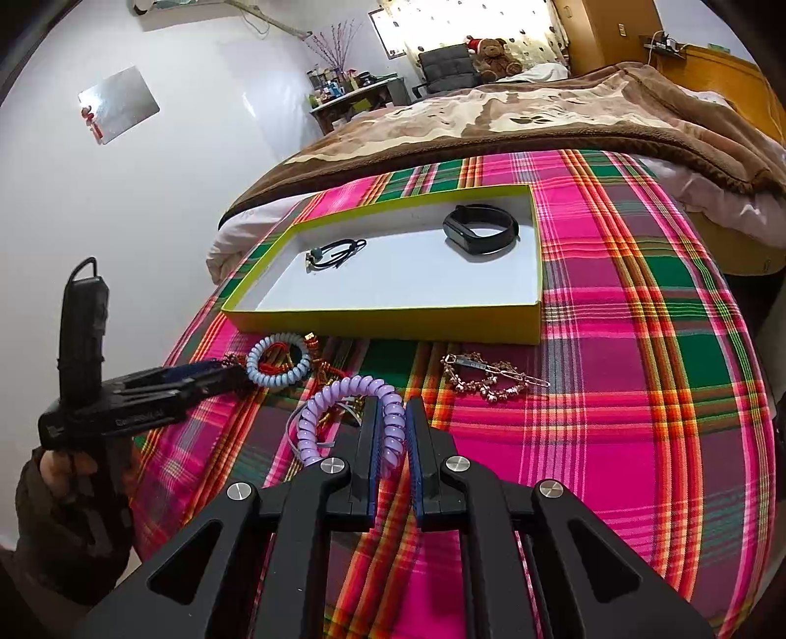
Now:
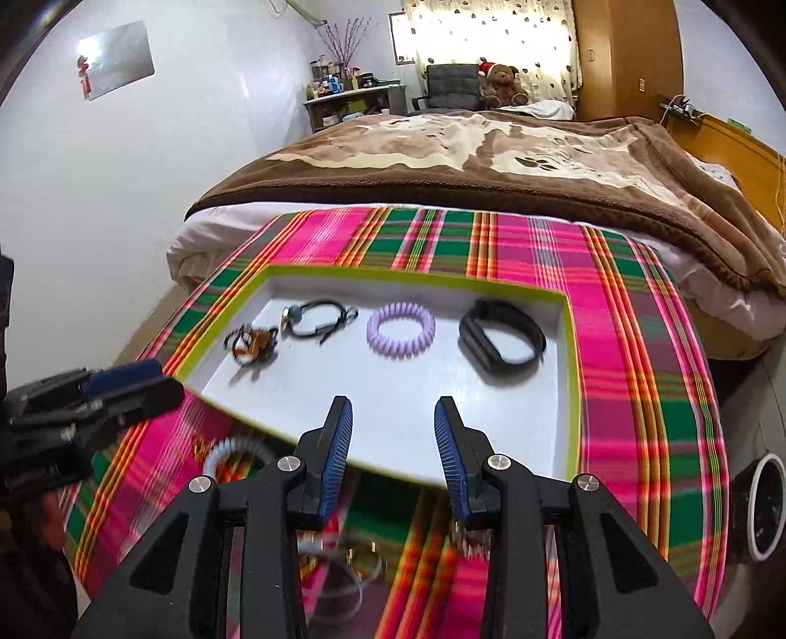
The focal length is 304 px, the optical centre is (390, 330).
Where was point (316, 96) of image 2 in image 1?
[320, 103]
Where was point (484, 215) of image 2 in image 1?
[472, 159]
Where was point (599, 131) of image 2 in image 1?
[593, 83]
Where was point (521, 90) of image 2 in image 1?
[513, 59]
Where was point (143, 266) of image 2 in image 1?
[185, 283]
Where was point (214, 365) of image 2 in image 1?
[254, 304]
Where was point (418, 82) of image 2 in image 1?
[414, 71]
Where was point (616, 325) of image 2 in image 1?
[591, 209]
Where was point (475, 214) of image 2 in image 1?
[464, 160]
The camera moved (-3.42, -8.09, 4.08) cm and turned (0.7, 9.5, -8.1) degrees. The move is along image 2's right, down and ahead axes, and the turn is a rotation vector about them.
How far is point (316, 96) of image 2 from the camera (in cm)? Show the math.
Match in image 1: (320, 103)
Lens distortion: too large to triangulate
Estimated depth ~ 187.0 cm
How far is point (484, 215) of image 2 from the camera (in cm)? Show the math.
Match in image 1: (472, 159)
Lens distortion: too large to triangulate
Estimated depth ~ 35.8 cm
